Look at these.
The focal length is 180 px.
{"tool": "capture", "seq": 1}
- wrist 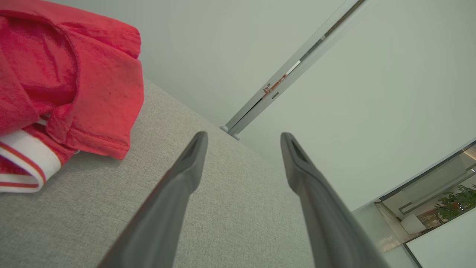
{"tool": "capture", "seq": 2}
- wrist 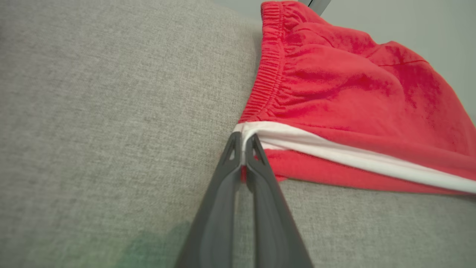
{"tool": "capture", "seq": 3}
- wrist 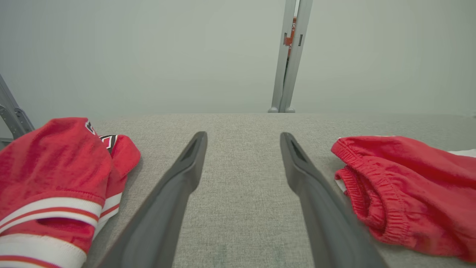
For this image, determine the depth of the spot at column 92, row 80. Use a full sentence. From the viewpoint of this photo, the spot at column 92, row 80 is 0.606 m away.
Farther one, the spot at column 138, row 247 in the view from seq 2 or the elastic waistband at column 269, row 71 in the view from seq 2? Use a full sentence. Comparing the spot at column 138, row 247 in the view from seq 2 with the elastic waistband at column 269, row 71 in the view from seq 2, the object at greater depth is the elastic waistband at column 269, row 71 in the view from seq 2.
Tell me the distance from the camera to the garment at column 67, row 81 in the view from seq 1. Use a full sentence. Judging by eye, the garment at column 67, row 81 in the view from seq 1 is 0.142 m from the camera.
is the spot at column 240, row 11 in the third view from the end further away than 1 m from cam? no
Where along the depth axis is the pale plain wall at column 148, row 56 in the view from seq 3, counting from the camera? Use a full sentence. Judging by eye, the pale plain wall at column 148, row 56 in the view from seq 3 is 0.578 m from the camera.
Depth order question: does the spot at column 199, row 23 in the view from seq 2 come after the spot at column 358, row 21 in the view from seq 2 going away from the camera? no
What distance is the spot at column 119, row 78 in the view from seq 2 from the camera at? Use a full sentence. The range from the camera to the spot at column 119, row 78 in the view from seq 2 is 0.102 m.
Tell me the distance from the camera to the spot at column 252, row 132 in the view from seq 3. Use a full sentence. From where the picture was taken, the spot at column 252, row 132 in the view from seq 3 is about 0.316 m away.
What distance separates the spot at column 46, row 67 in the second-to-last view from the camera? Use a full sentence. The spot at column 46, row 67 in the second-to-last view is at a depth of 0.092 m.
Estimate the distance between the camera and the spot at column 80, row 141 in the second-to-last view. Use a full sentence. The spot at column 80, row 141 in the second-to-last view appears at a camera distance of 0.080 m.
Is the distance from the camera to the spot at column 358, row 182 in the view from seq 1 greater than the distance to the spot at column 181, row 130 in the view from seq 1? yes
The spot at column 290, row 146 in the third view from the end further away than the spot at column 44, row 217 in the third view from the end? no
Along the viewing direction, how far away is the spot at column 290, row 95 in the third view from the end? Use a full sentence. The scene depth at the spot at column 290, row 95 in the third view from the end is 0.729 m.
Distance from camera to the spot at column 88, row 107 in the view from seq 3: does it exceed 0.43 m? yes
